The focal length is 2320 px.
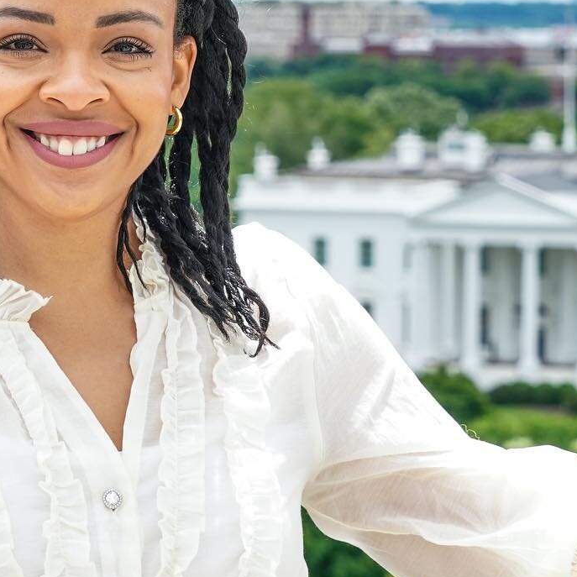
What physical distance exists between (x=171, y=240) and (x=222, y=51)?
23cm

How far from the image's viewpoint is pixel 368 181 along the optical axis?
202ft

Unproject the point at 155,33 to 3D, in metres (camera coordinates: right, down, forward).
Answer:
(-0.14, -0.27, 2.49)

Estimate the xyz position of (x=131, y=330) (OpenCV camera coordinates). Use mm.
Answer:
(-173, 46, 2571)

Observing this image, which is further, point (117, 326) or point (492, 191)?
point (492, 191)

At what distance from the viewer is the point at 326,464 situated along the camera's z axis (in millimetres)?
2677

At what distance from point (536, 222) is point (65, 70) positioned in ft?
189

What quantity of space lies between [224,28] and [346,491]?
0.56 metres

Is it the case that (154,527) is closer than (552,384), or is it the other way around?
(154,527)

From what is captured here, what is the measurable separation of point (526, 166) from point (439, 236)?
6983 mm

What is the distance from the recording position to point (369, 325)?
267 cm

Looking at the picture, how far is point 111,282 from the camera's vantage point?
2.58 metres

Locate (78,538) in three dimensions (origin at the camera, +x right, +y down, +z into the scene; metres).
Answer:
(-0.21, 0.25, 2.40)

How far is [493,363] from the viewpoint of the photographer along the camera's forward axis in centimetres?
6288

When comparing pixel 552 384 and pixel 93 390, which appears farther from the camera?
pixel 552 384

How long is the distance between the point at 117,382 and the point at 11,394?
0.43 ft

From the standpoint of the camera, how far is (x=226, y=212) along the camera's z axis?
2.67 m

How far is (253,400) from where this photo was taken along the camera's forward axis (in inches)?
100

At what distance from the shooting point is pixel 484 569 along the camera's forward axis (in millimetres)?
2782

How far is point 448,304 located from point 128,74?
199ft

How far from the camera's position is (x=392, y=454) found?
8.76 ft
